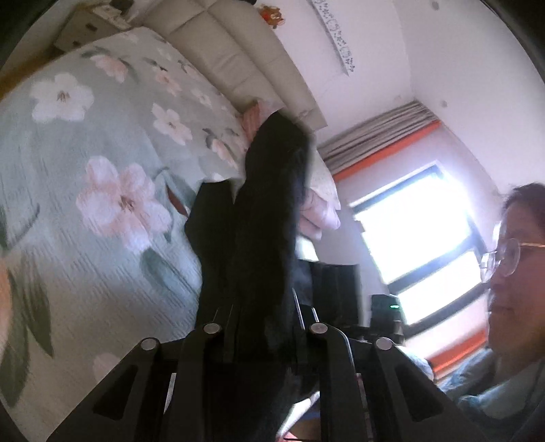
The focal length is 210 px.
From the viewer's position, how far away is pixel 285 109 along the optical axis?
1666mm

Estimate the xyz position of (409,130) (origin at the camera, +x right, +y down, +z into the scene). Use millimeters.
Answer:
(1638, -1186, 1844)

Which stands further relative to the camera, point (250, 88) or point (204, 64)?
point (250, 88)

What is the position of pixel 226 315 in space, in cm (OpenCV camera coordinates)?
(-1.9, 3.7, 8.7)

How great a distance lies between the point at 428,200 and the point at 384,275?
0.95m

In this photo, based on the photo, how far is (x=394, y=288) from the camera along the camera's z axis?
1.68 meters

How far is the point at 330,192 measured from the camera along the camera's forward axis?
4.043 feet

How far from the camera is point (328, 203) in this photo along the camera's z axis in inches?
49.81

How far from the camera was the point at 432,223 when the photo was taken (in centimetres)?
167.7

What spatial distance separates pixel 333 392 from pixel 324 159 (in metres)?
2.52

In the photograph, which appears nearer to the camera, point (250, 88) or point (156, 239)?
point (156, 239)

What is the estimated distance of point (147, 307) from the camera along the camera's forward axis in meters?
0.27

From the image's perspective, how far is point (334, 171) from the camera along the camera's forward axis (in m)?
2.20

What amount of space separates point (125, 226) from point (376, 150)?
2415 millimetres

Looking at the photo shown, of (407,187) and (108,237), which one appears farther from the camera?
(407,187)

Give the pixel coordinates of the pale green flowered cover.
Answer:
(85, 163)

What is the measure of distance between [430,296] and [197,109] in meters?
2.27

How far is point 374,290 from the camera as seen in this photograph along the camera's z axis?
5.806ft
